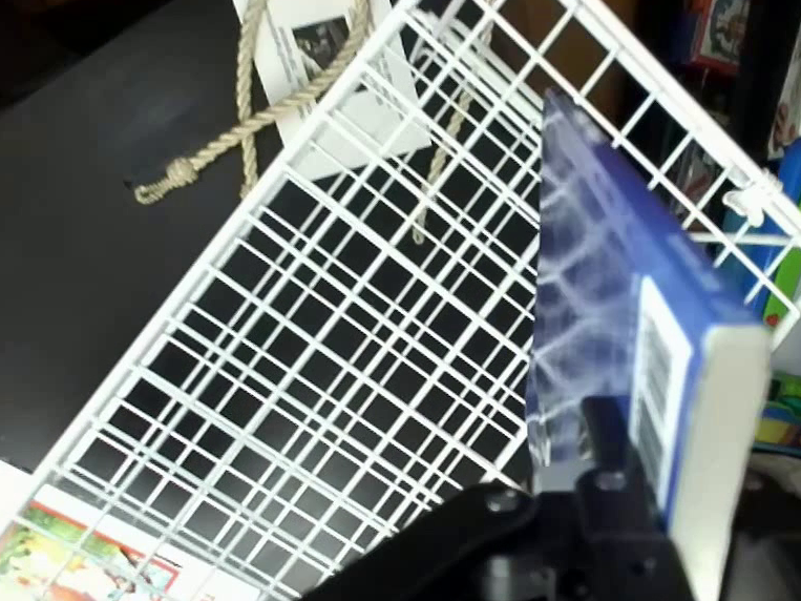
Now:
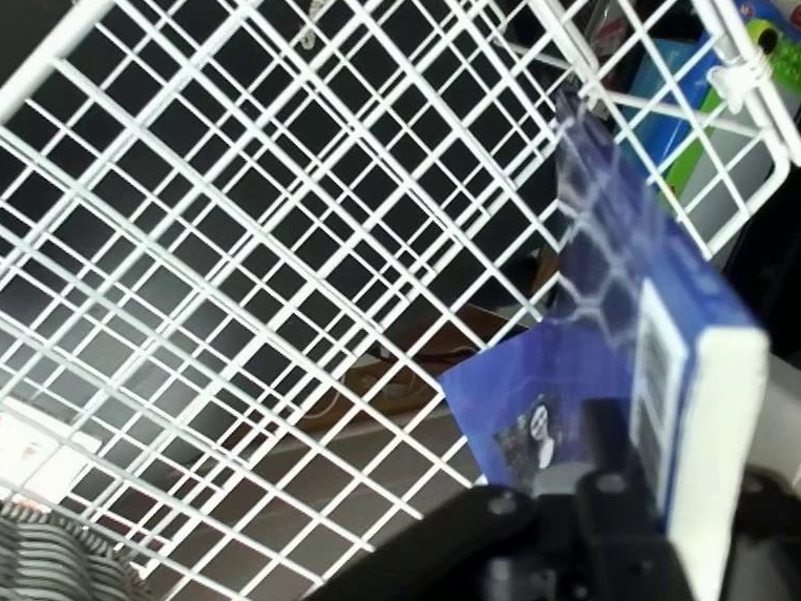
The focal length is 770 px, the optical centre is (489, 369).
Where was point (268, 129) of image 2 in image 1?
[391, 312]
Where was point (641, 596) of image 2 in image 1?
on the gripper
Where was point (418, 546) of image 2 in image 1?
on the gripper
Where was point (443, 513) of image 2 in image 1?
on the gripper
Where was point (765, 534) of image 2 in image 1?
on the gripper
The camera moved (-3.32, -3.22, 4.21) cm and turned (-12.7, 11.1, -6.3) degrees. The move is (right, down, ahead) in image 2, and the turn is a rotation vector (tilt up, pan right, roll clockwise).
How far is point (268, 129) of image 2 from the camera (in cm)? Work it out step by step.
Same point in image 1: (391, 312)
Lens distortion: small
Corrected for the turn = (391, 312) rotated by (12.7, -11.1, 6.3) degrees = (243, 107)
Shift in x = 243 - 268 = -25 px
Pixels from centre = 243 - 489 = -246 px
Depth = (focal length * move right - pixels from centre * move ahead) / shift = (770 * (-3.32) - (-246) * 4.21) / (-25) = (-2556.4 - (-1035.66)) / (-25) = -1520.74 / (-25) = 60.8 cm
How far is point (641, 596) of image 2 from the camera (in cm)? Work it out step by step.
Same point in image 1: it moves with the camera, so can't triangulate
Depth ~ 9.2 cm
